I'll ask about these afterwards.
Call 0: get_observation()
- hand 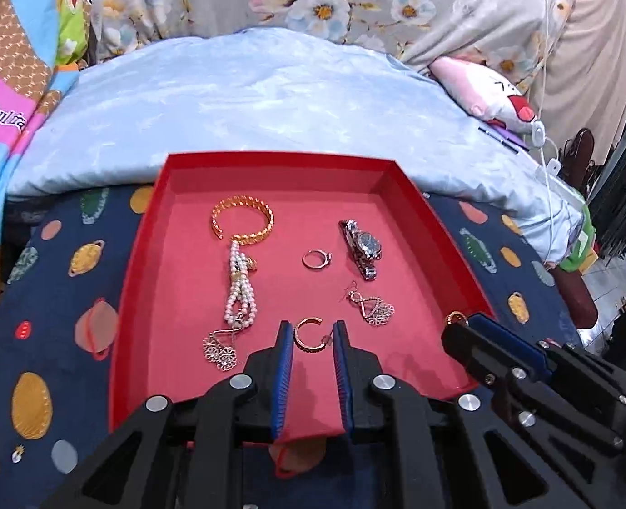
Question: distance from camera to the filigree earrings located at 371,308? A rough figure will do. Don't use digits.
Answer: two hundred fifteen millimetres

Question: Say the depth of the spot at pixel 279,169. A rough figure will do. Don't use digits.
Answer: two hundred sixty-eight millimetres

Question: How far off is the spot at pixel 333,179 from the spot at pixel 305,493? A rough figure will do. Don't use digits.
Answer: two hundred seventy-nine millimetres

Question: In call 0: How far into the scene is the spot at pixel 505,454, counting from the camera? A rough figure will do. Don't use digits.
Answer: forty-five millimetres

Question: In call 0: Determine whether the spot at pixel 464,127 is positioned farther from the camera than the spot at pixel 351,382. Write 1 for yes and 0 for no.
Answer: 1

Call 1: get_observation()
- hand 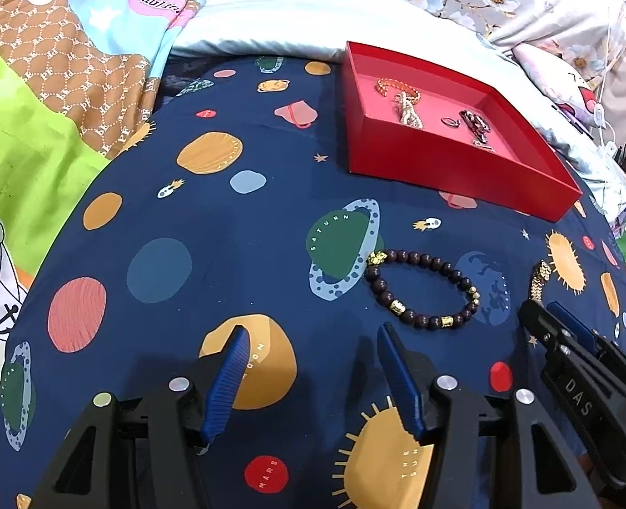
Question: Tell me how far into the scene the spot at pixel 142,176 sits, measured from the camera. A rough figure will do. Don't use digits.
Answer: one hundred seventy-eight millimetres

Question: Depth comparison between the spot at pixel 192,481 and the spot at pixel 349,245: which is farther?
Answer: the spot at pixel 349,245

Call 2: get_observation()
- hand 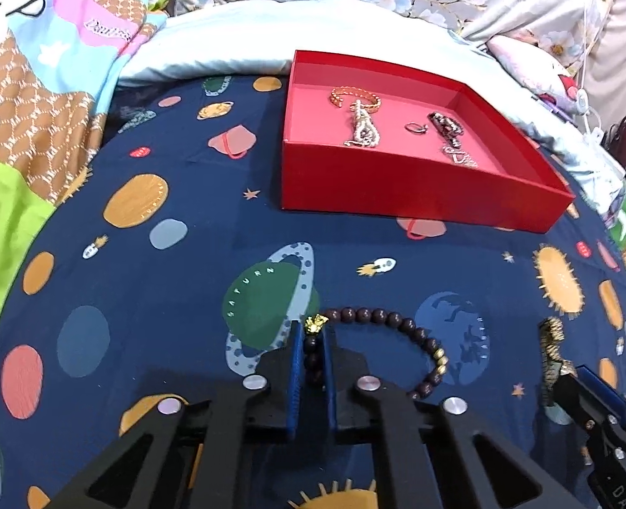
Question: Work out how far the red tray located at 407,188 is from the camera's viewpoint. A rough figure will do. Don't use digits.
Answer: one hundred fifty-six millimetres

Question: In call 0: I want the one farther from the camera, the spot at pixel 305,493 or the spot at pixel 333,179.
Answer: the spot at pixel 333,179

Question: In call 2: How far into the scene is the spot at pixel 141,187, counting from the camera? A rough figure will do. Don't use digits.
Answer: one hundred seventy-seven millimetres

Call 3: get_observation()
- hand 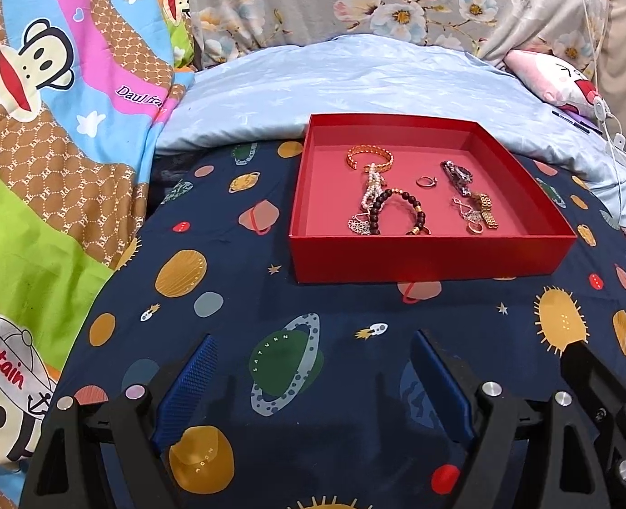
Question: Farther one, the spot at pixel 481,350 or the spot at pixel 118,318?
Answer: the spot at pixel 118,318

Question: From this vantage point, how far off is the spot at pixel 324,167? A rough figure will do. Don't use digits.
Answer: three hundred twenty-five millimetres

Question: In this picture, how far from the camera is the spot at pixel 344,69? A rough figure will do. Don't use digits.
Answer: five hundred ninety-two millimetres

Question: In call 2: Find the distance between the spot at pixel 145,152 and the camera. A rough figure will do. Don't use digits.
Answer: two hundred five millimetres

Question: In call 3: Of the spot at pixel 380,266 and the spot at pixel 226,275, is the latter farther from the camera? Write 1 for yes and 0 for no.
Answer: 1

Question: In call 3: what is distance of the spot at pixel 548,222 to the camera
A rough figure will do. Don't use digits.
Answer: one hundred ninety-three millimetres

